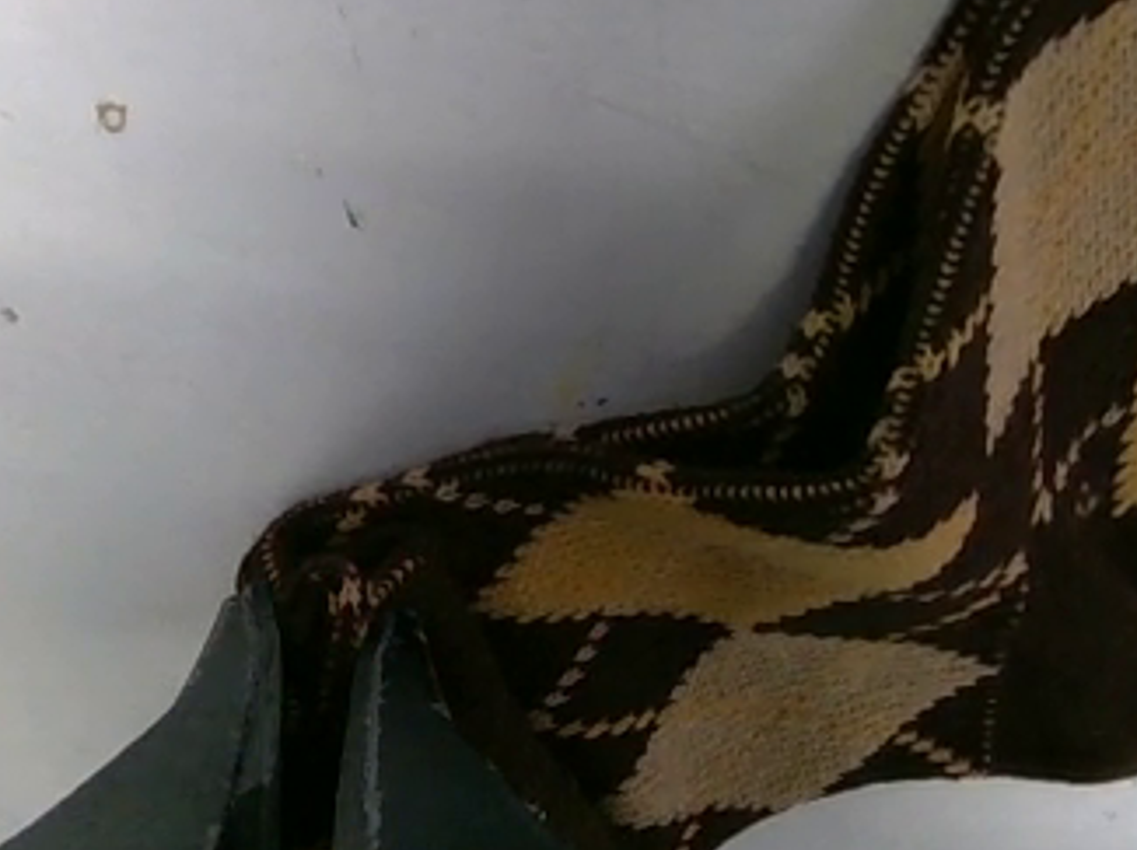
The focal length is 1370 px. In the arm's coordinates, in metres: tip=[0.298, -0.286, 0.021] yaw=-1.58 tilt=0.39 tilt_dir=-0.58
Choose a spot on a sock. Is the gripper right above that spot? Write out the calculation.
Sock: at (1100, 253)
Where the gripper would land: (320, 566)
Gap right in the image ≈ 0.085 m
Gap up in the image ≈ 0.037 m
Image right, in the arm's axes = (cos(yaw), sin(yaw)) = (cos(-1.58), sin(-1.58)) = (-0.009, -1.000)
Image up, in the arm's axes = (-sin(yaw), cos(yaw)) = (1.000, -0.009)
Move = gap right × image right + gap up × image up = 0.085 × (-0.009, -1.000) + 0.037 × (1.000, -0.009) = (0.036, -0.085) m
Target = tip + move = (0.298, -0.286) + (0.036, -0.085) = (0.334, -0.371) m
Length of the move = √(0.036² + (-0.085)²) = 0.092 m
Lined up (within 0.02 m)? 0.092 ≥ 0.02, so no
